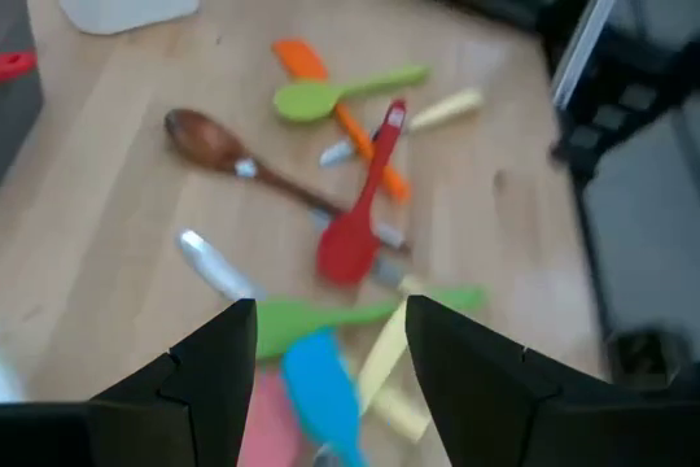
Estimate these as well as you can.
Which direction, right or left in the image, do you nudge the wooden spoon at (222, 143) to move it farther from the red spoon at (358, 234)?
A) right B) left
B
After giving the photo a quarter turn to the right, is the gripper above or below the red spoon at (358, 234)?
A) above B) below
A
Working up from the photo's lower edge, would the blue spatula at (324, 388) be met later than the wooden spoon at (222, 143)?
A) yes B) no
B
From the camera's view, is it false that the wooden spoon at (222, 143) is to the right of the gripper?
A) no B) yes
B
